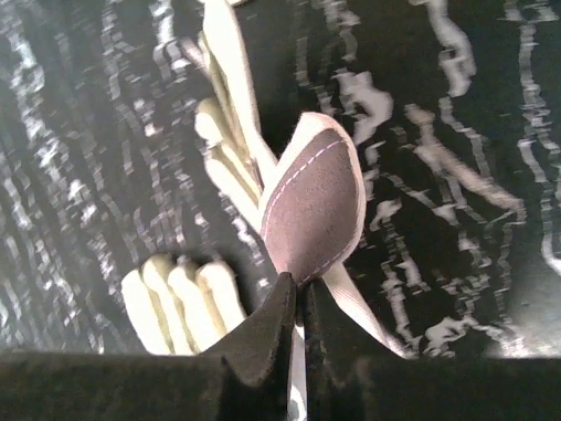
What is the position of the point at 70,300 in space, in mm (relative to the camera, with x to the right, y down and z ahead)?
(-235, 101, 496)

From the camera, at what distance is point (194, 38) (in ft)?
1.006

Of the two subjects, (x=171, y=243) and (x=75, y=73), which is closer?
(x=171, y=243)

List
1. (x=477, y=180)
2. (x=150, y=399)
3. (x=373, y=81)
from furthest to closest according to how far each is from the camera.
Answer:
(x=373, y=81)
(x=477, y=180)
(x=150, y=399)

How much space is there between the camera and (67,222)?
18.10 inches

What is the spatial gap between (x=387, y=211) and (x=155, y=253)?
0.222 m

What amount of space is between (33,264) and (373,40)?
478 mm

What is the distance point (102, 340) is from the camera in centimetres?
47.5

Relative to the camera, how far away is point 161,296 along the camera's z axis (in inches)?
14.84

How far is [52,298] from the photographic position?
20.48 inches

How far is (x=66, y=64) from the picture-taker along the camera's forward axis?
40.0 cm

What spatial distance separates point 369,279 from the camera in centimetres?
26.6

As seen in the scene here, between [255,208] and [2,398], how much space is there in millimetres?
263

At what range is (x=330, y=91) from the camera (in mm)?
254

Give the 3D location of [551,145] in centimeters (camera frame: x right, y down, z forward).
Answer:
(12.6, -3.1, 19.3)

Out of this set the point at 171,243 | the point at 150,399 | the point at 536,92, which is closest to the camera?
the point at 150,399

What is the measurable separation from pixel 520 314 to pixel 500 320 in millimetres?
11

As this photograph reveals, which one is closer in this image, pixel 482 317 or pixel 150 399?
pixel 150 399

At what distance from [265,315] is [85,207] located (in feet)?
1.257

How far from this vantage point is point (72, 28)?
38.3 centimetres

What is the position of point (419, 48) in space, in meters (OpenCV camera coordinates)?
(0.071, -0.083, 0.220)

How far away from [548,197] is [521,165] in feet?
0.065

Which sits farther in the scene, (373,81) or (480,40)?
(373,81)
